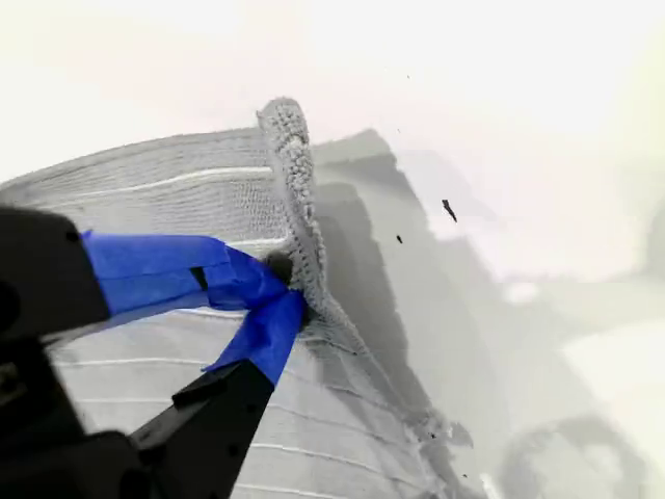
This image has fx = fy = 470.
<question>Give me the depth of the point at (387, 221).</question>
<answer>The point at (387, 221) sits about 0.164 meters away.</answer>
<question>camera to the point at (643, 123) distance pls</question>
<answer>Depth: 0.125 meters.</answer>
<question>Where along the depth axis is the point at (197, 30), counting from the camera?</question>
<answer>Close to 0.179 meters.</answer>
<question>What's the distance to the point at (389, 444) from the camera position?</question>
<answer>About 0.164 meters.</answer>
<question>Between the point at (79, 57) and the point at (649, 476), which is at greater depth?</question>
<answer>The point at (79, 57), it's more distant.</answer>
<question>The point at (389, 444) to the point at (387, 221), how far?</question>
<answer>0.077 meters</answer>
